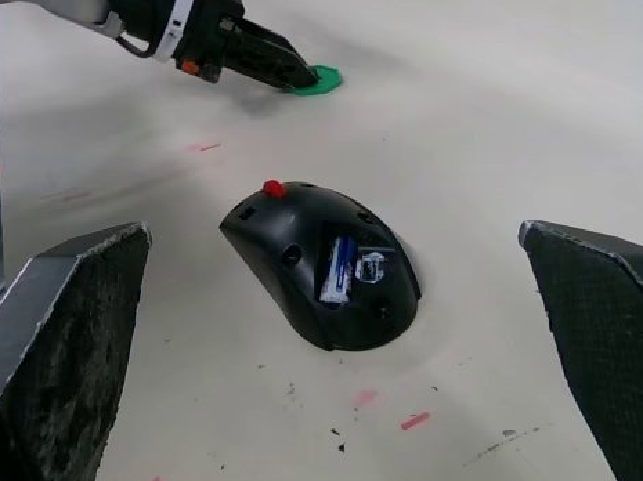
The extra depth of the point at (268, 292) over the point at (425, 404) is 4.7 centimetres.
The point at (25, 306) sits 6.2 centimetres from the camera.
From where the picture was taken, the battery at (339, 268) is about 22.8 centimetres away.
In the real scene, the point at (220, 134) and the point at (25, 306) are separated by 31.4 centimetres, point to point.
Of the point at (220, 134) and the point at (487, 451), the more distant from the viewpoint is the point at (220, 134).
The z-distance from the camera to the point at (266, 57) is 37.9 centimetres.
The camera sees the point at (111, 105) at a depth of 41.0 centimetres.
